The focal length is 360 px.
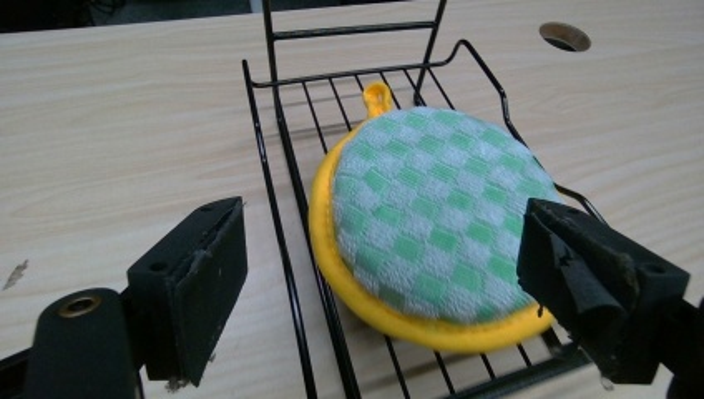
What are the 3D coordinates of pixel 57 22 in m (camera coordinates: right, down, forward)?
(-0.922, -0.554, 1.120)

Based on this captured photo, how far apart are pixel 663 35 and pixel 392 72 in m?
0.295

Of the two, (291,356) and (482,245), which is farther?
(291,356)

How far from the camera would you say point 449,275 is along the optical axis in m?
0.133

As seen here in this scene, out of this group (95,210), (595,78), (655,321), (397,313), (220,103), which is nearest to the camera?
(655,321)

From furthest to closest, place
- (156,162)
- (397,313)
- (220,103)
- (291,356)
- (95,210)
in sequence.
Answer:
1. (220,103)
2. (156,162)
3. (95,210)
4. (291,356)
5. (397,313)

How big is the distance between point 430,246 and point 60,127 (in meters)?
0.251

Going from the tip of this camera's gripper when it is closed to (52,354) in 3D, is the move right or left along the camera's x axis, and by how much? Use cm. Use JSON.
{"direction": "left", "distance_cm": 5.2}

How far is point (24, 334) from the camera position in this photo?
0.167 metres

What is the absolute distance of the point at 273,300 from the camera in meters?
0.185

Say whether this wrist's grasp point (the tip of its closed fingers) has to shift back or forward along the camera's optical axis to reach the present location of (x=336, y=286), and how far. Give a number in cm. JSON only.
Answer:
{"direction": "forward", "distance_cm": 3.2}

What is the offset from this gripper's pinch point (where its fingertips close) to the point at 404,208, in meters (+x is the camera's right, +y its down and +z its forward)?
(0.011, -0.004, 0.032)

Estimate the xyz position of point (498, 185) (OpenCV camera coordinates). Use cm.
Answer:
(6.3, -0.6, 15.5)

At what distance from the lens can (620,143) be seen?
0.269 meters

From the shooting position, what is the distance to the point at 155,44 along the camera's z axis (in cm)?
29.0

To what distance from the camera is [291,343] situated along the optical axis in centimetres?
17.4

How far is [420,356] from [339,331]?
0.136 feet

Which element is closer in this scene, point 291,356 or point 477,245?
point 477,245

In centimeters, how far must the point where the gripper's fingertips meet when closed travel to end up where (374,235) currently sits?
2.6

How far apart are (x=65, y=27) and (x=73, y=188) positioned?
130.2 centimetres

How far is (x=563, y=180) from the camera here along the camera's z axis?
24.4cm

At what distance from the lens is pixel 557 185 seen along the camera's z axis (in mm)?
239

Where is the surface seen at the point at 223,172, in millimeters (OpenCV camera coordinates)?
(-81, -17, 226)

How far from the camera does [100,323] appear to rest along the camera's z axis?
0.057 m

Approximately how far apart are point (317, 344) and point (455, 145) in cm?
11.5

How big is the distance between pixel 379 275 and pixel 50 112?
255 mm

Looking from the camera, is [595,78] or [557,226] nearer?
[557,226]
